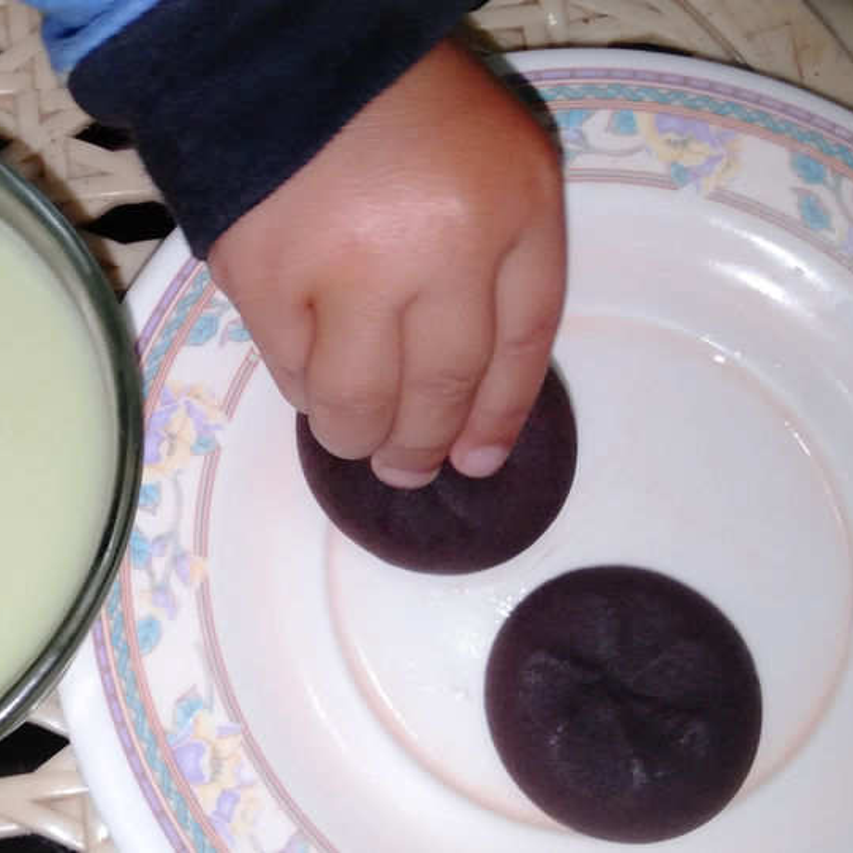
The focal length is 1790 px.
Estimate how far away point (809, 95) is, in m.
0.26
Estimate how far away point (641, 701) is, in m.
0.26
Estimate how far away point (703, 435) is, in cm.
26.7
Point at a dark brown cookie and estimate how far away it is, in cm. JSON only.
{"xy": [453, 497], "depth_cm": 26.2}
